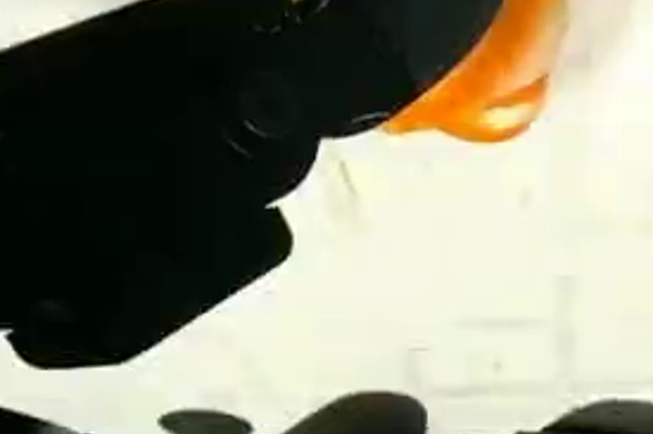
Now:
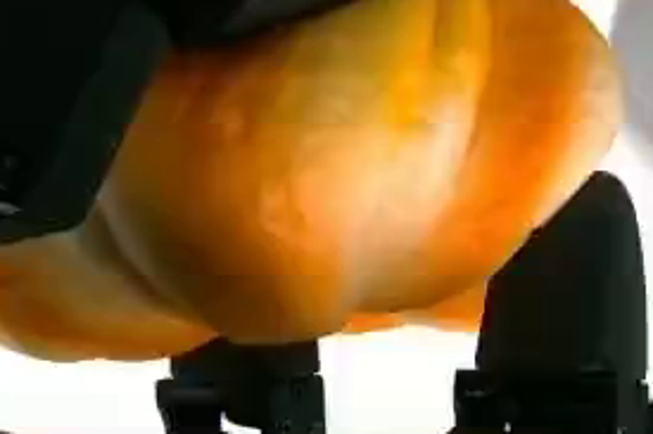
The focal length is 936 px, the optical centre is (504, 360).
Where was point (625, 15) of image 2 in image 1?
out of view
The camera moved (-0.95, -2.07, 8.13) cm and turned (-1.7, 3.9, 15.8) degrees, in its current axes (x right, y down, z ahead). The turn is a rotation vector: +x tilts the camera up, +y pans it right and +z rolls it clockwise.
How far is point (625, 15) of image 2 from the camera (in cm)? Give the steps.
Match in image 1: out of view, so can't triangulate
Depth by eye ≈ 22.3 cm
